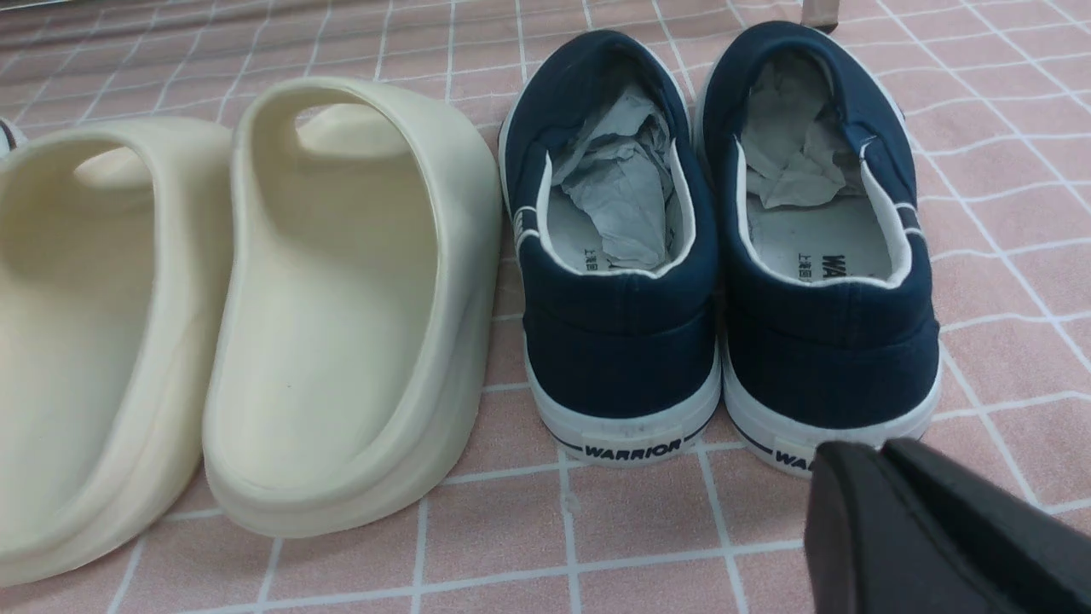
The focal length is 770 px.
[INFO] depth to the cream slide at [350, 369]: 292 mm
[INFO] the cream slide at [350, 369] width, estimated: 99 mm
